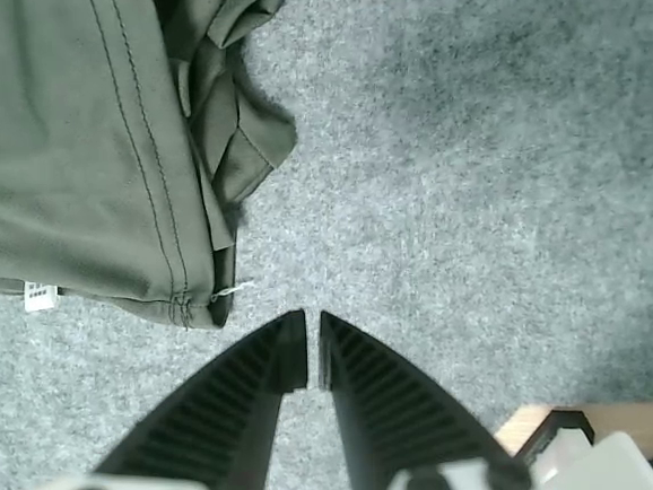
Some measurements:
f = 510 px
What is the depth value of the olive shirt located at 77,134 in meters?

The olive shirt located at 77,134 sits about 0.167 m away.

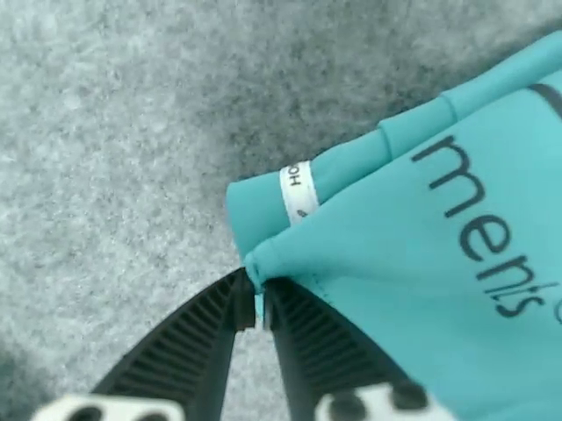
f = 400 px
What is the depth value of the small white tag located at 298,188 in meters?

The small white tag located at 298,188 sits about 0.123 m away.

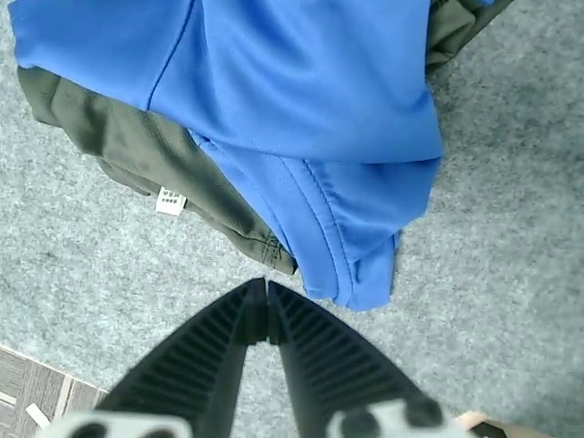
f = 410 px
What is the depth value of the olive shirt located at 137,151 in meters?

The olive shirt located at 137,151 sits about 0.201 m away.

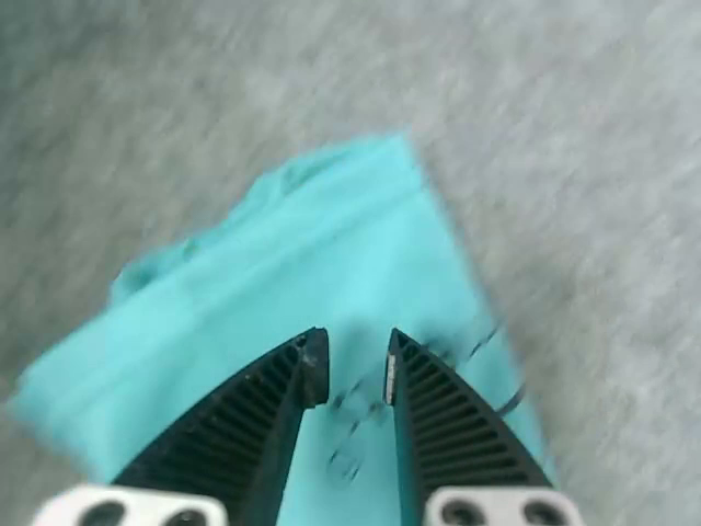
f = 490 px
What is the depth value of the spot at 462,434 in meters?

The spot at 462,434 sits about 0.094 m away.

